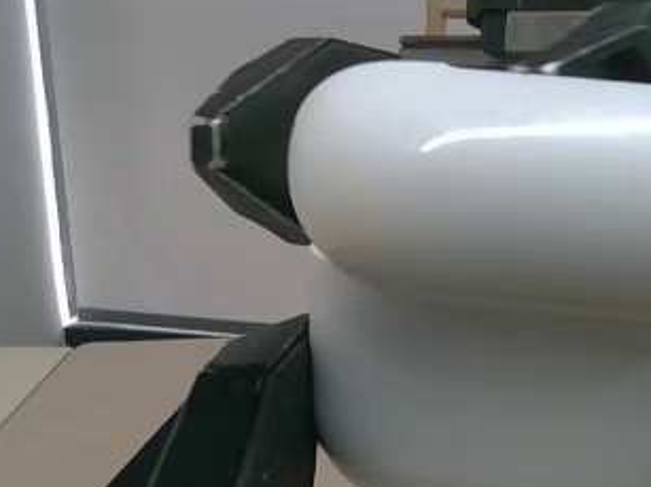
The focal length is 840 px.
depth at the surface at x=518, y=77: 0.076 m
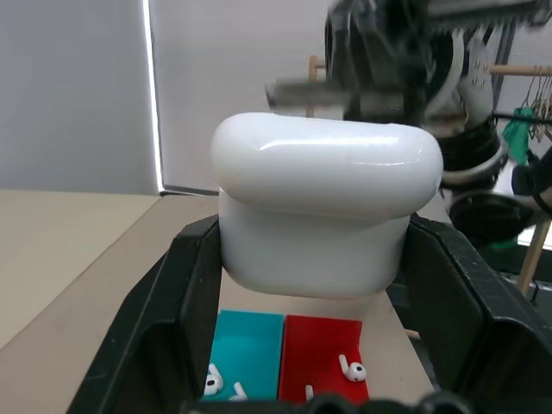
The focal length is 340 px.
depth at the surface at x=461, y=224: 0.341 m
